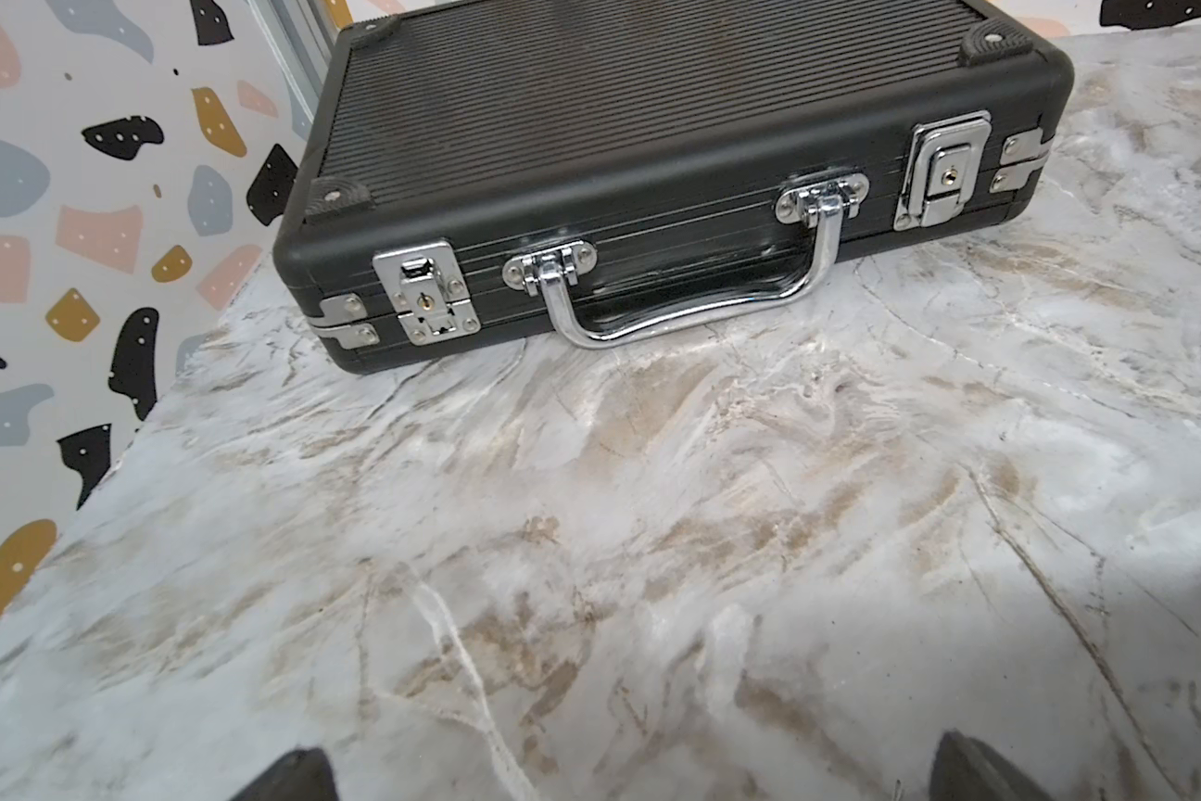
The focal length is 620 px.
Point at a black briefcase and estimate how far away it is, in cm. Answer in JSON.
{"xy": [668, 113], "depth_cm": 23.3}
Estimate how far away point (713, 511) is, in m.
0.202
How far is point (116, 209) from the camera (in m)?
0.318
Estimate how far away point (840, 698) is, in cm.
16.3
